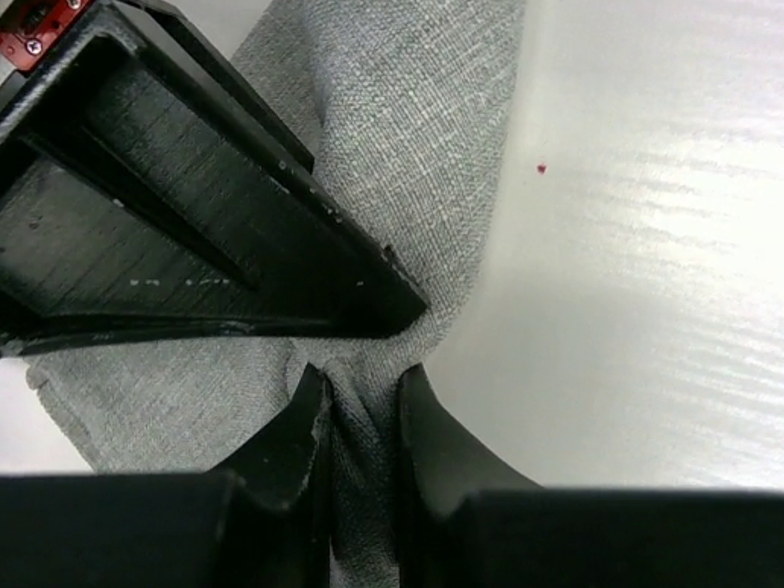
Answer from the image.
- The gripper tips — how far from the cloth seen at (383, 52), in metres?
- 0.074 metres
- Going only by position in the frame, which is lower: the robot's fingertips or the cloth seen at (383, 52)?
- the robot's fingertips
